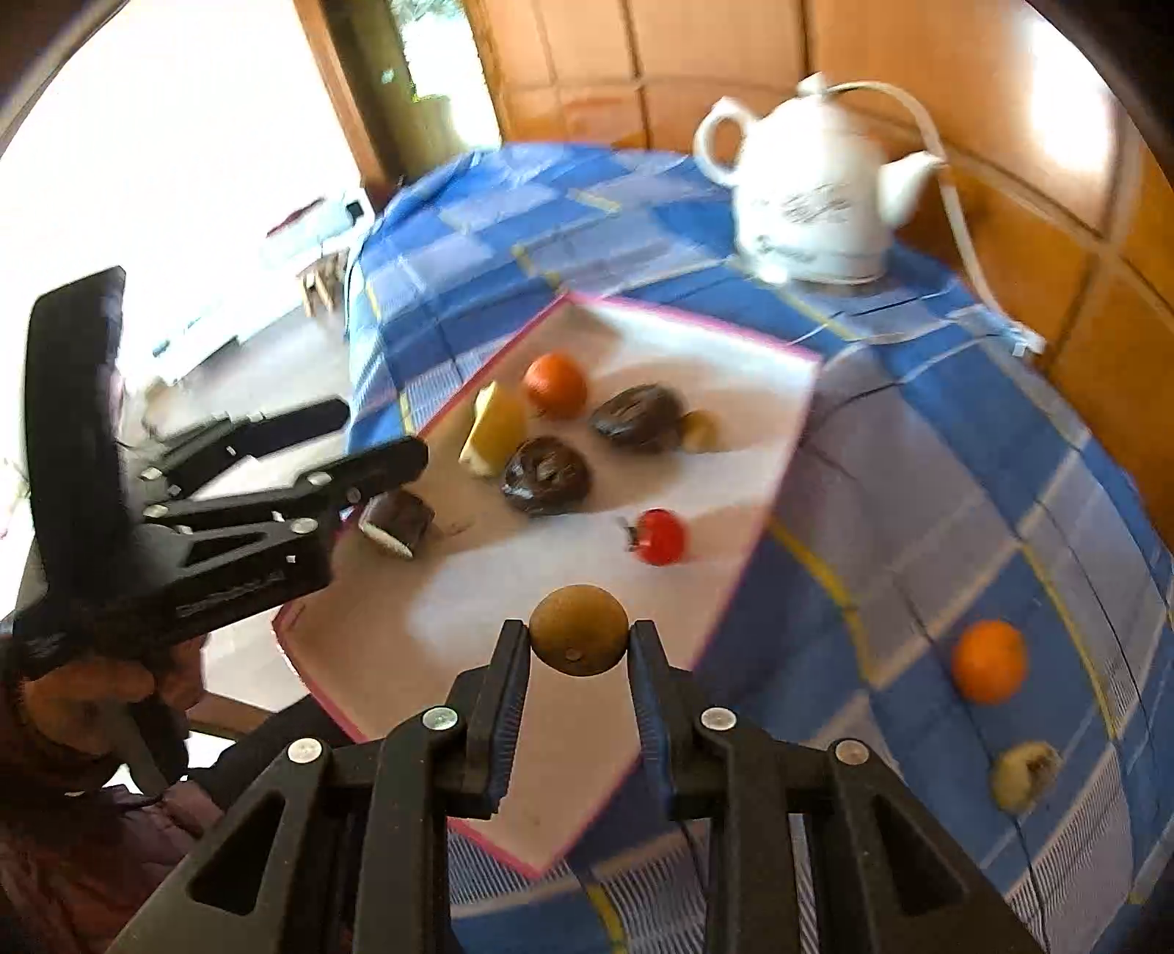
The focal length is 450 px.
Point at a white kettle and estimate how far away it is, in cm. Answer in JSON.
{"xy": [815, 199], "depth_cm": 25.1}
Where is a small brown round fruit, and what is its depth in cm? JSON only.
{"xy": [580, 630], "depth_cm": 11.4}
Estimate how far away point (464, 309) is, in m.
0.34
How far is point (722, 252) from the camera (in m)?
0.37
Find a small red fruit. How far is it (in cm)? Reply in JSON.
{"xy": [661, 538], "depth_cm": 19.5}
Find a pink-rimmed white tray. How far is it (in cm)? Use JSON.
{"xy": [712, 557], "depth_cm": 20.8}
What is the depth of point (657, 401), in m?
0.23
